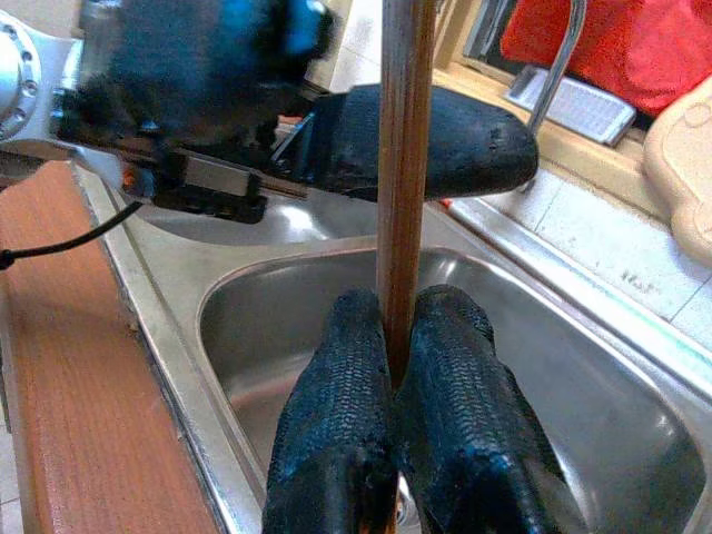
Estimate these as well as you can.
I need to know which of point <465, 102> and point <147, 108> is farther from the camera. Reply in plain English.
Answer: The more distant is point <465, 102>.
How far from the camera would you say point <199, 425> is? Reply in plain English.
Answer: Estimated at 0.239 metres.
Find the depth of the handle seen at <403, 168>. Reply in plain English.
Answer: About 0.075 metres.
